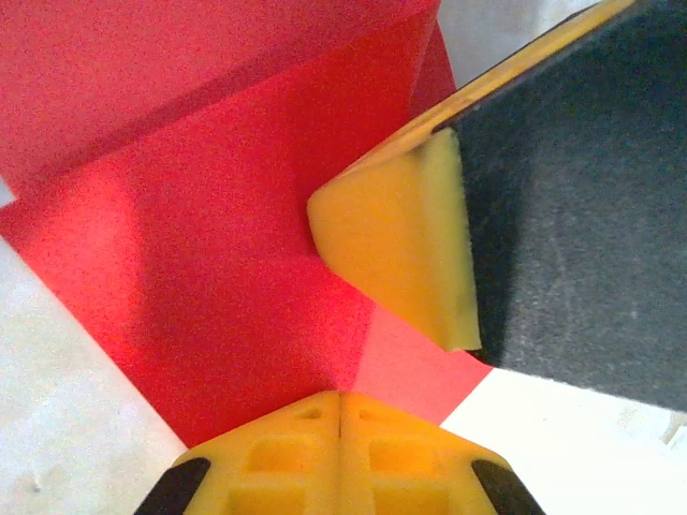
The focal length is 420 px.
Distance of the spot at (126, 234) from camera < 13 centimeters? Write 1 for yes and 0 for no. 1
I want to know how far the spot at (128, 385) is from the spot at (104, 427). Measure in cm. 0.8 centimeters
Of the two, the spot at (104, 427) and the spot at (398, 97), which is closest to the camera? the spot at (104, 427)
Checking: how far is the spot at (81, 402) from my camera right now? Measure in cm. 6.9 centimeters
